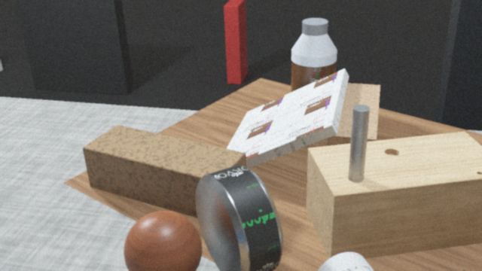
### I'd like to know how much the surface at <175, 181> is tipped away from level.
90°.

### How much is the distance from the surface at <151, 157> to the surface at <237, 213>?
0.154 m.

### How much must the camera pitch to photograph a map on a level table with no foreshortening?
62°.

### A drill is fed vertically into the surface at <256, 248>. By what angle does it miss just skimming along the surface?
10°.

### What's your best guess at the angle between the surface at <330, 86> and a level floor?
29°.

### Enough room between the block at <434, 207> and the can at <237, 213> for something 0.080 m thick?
No.

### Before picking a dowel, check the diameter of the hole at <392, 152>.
0.012 m.

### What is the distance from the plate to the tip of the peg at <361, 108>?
0.060 m.

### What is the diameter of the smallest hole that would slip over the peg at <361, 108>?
0.012 m.

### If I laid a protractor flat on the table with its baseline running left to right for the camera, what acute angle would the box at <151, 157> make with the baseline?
27°.

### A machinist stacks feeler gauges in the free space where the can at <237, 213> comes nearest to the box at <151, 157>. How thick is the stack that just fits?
0.012 m.

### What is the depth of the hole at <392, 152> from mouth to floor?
0.006 m.

